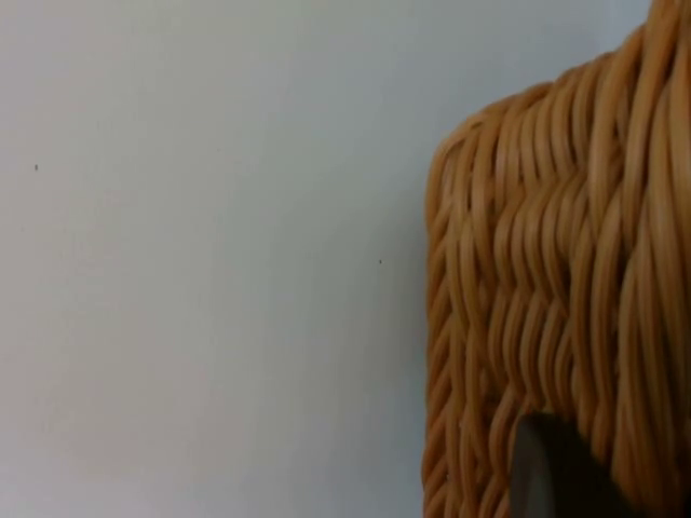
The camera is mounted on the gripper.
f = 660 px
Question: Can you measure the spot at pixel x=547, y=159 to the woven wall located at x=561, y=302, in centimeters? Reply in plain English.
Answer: Roughly 3.0 cm.

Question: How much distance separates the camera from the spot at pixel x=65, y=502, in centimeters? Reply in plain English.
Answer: Somewhere near 18.6 cm.

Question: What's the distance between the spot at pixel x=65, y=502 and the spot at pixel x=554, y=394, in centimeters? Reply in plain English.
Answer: That's roughly 14.0 cm.

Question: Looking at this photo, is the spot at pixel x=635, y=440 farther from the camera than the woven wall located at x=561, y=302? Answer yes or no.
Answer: No

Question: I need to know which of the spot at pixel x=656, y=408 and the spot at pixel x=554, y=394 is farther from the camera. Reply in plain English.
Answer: The spot at pixel x=554, y=394 is more distant.

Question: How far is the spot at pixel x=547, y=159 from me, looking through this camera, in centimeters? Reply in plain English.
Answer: Close to 13.1 cm.

